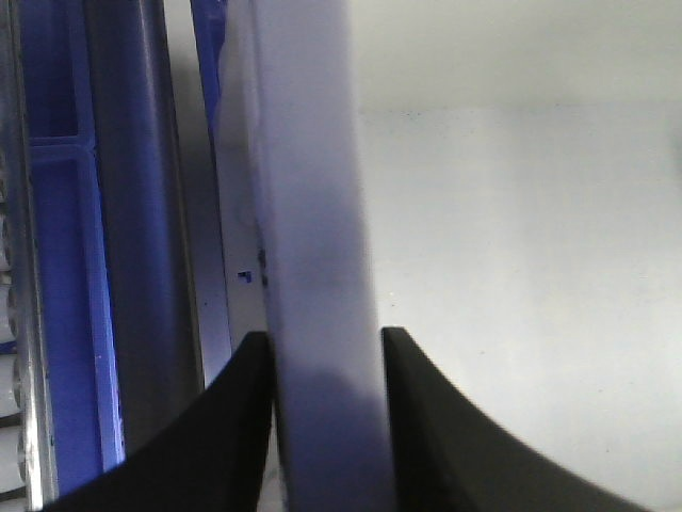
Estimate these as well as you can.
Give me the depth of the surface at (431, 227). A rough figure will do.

12 inches, roughly.

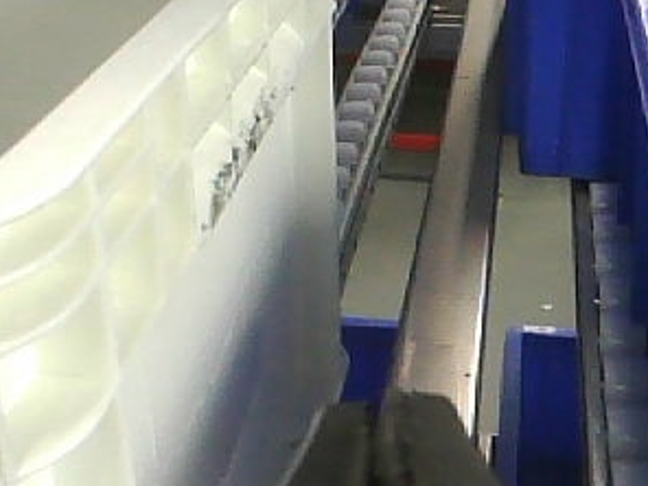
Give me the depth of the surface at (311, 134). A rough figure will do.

16 inches, roughly.

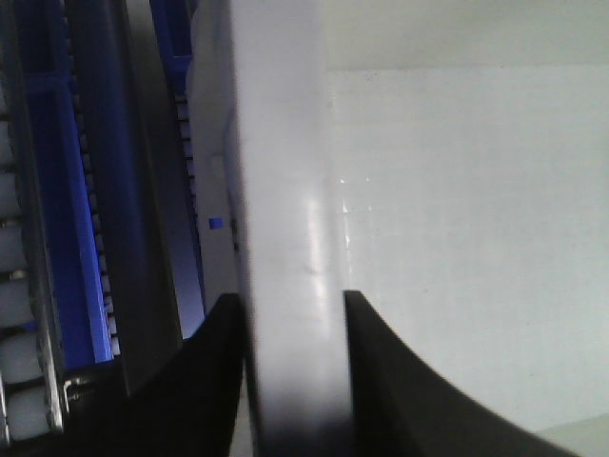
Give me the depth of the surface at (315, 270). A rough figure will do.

4 inches, roughly.

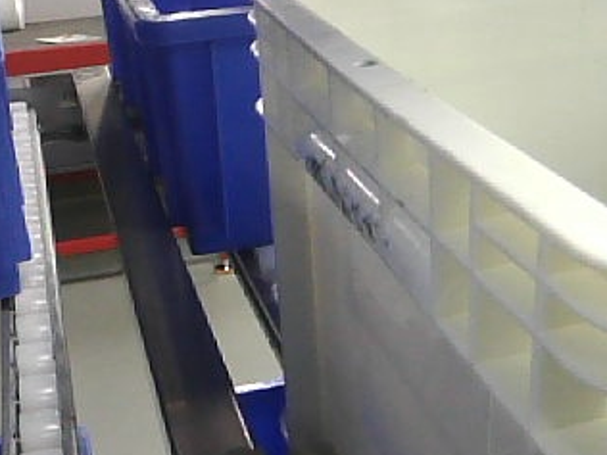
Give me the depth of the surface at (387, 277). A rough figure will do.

11 inches, roughly.

